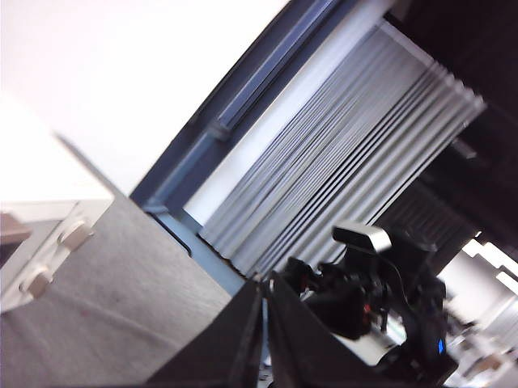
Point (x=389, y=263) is 369 millimetres above the floor.
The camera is 377 millimetres above the floor.
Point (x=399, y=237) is 400 millimetres above the floor.
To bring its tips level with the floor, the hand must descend 343 millimetres.
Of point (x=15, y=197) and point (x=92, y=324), point (x=92, y=324) is lower.
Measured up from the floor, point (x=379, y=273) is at 352 millimetres.
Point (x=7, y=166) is 208 millimetres above the floor.
